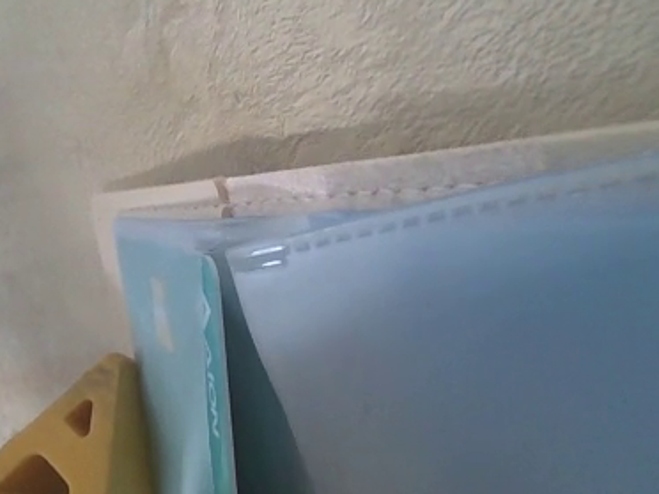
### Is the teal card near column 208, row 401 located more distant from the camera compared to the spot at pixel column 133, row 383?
No

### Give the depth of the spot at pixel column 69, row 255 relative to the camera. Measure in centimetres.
16.1 centimeters

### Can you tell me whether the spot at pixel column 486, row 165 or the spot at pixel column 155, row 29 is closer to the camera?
The spot at pixel column 486, row 165

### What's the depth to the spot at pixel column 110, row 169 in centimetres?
13.2 centimeters

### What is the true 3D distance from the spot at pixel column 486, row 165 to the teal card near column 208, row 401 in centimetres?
5.5 centimeters

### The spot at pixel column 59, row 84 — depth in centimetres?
14.4 centimeters

